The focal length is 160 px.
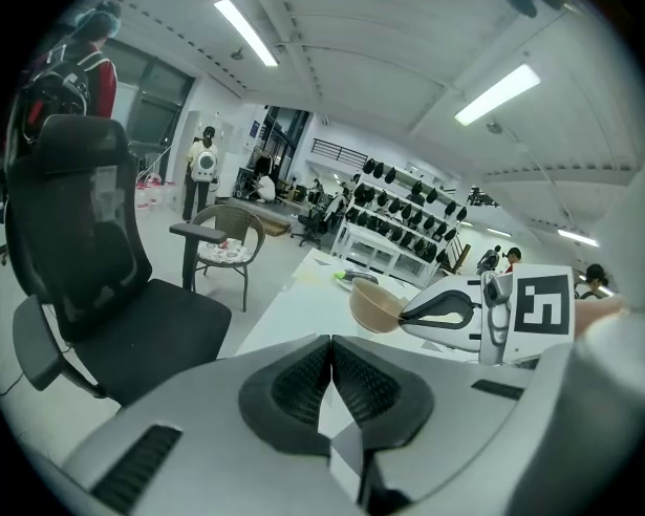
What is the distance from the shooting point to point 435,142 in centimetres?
220.2

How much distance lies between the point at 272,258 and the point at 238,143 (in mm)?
3417

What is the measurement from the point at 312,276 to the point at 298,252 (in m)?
2.12

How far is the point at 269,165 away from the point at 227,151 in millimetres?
1875

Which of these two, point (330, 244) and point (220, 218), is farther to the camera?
point (330, 244)

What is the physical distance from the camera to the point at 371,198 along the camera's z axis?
237.8 cm

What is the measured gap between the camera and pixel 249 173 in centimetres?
384.5

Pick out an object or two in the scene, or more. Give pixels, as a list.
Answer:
- bowl (378, 304)
- wicker chair (227, 243)

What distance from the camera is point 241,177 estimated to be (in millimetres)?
3725

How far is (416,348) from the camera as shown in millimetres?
311

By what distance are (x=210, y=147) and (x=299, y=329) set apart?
2956mm

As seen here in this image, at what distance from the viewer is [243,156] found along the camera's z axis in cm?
362.3

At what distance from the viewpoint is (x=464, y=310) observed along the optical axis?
0.503ft

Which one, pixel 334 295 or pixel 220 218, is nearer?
pixel 334 295

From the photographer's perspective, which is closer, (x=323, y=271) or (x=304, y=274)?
(x=304, y=274)

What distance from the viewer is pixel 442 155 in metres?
2.32

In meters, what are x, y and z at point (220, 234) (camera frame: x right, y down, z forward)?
(-0.361, -0.083, 0.509)

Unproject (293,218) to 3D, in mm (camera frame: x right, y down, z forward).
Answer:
(-627, -837, 3296)
